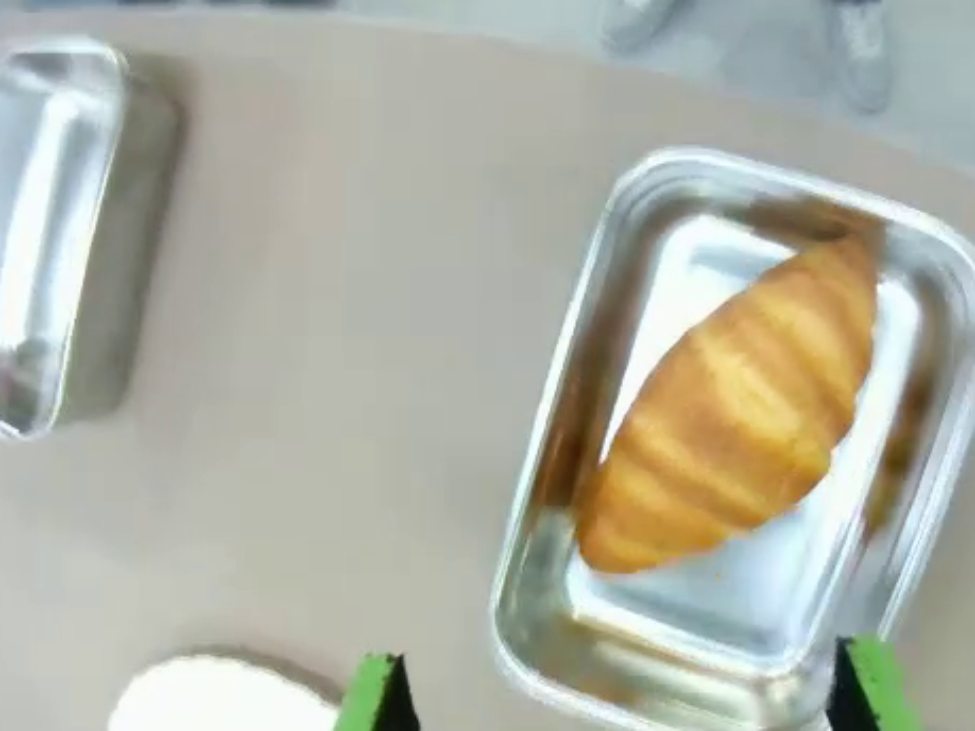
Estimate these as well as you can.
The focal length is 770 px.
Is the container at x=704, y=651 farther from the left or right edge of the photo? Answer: left
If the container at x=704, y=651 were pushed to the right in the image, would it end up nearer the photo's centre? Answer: no
